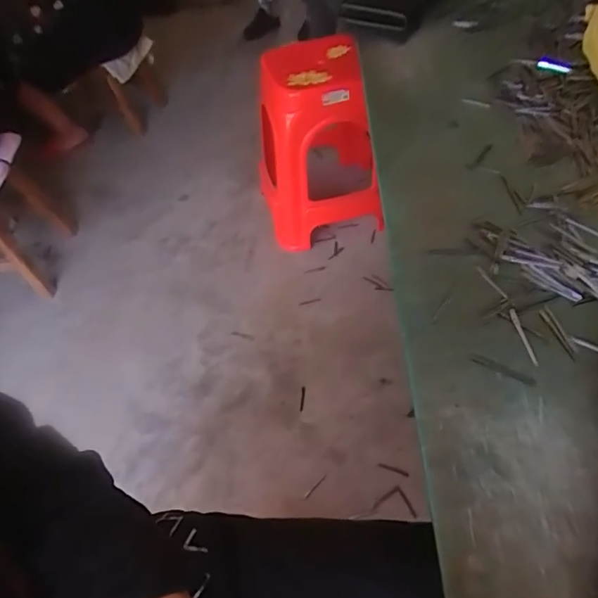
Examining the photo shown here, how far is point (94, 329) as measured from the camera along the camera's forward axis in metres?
1.312

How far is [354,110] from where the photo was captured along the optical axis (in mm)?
1270

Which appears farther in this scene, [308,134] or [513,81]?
[308,134]

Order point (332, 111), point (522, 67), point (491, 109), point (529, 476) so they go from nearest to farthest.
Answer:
point (529, 476), point (491, 109), point (522, 67), point (332, 111)

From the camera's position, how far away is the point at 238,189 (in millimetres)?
1777

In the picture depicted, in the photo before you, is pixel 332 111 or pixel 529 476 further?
pixel 332 111

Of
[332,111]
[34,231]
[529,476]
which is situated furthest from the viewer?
[34,231]

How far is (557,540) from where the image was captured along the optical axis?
1.267 feet

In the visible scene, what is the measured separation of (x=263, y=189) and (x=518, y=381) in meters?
1.331

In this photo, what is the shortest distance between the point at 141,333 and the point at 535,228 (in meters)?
1.024

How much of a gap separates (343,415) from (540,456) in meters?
0.701

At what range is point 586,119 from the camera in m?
0.749

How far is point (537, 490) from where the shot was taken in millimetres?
411

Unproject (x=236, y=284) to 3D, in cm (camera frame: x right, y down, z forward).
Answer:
(-18.7, -4.3, 140.2)

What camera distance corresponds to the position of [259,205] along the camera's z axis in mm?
1632

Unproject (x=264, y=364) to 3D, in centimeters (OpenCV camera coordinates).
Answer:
(-8.7, 16.7, 120.1)

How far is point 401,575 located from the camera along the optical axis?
1.600 feet

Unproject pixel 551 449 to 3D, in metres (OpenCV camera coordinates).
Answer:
(0.231, 0.138, 0.433)

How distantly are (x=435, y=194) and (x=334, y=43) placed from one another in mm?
769

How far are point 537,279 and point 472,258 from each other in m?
0.077

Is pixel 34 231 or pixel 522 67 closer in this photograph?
pixel 522 67

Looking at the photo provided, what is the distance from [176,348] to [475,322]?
36.08 inches

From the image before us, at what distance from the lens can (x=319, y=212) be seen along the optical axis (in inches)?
55.18
